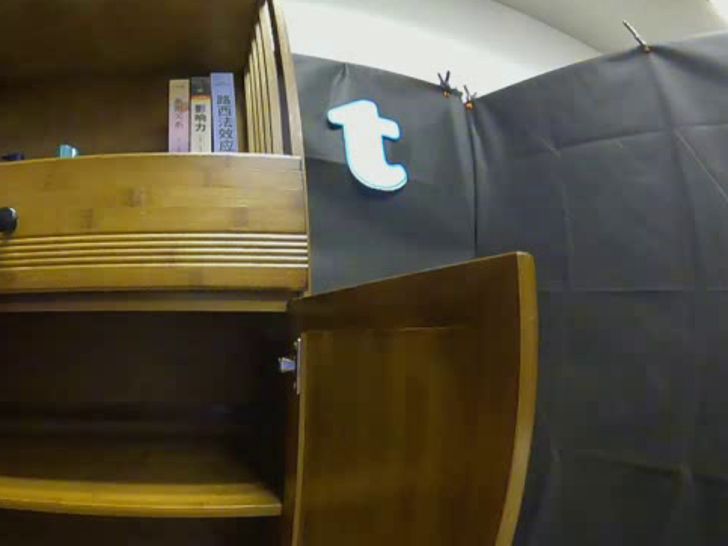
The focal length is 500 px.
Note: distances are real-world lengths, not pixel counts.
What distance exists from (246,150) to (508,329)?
62.7cm

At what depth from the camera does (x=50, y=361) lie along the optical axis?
67.7 cm

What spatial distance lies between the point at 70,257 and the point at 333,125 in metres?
0.906

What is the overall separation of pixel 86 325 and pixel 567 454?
1.032 m

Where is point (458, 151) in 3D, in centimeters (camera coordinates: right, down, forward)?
(28.9, -38.8, 133.3)

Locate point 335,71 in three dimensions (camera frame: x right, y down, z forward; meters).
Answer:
(-0.031, -0.619, 1.224)

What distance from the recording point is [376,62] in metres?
1.311

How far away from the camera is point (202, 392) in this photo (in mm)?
777

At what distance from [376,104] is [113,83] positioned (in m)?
0.677

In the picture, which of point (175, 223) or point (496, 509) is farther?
point (175, 223)

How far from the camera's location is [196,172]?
43.2 centimetres

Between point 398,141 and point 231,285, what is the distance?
0.944 metres

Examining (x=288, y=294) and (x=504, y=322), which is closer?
(x=504, y=322)

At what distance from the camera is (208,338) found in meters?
0.801

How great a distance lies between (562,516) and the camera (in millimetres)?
899

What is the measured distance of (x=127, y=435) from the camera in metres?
0.658

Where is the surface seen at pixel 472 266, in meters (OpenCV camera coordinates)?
(0.050, -0.005, 0.217)

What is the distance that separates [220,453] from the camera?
603mm

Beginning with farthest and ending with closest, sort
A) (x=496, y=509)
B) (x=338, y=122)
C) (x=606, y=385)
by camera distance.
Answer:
(x=338, y=122)
(x=606, y=385)
(x=496, y=509)

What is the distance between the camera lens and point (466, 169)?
4.356 feet

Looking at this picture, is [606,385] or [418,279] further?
[606,385]

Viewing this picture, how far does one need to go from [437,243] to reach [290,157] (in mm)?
791

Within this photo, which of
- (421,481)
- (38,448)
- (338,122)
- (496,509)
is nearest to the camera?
(496,509)
